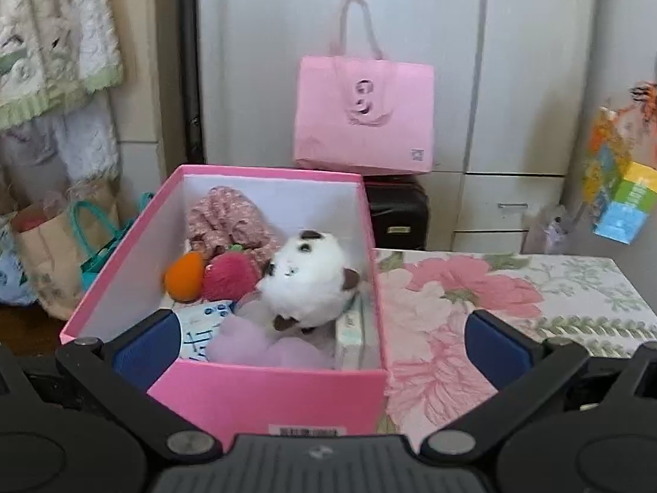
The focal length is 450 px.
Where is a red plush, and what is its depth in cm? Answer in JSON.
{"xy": [230, 275], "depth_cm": 41.4}
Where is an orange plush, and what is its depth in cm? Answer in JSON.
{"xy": [183, 278], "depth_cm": 42.0}
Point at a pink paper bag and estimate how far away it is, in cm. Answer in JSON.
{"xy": [364, 114], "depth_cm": 98.0}
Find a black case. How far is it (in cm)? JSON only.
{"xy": [397, 212], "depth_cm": 97.5}
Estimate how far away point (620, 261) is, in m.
0.883
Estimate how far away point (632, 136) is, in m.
0.760
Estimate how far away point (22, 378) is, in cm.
7.0
